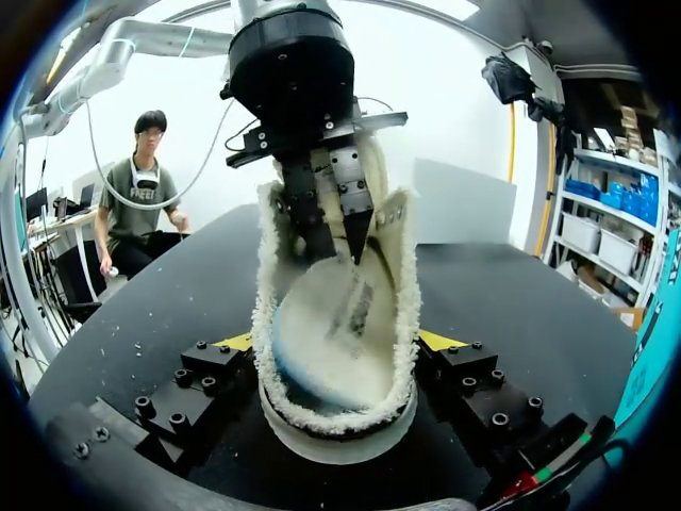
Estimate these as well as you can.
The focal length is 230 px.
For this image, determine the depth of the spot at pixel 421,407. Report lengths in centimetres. 9.7 cm
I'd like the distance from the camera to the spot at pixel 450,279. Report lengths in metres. 0.247 m
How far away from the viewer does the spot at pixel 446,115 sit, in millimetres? 1009 mm
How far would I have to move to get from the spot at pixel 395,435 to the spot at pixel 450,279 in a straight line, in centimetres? 21.8 cm
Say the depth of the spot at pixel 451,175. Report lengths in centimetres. 33.3 cm
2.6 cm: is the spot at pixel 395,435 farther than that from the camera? yes
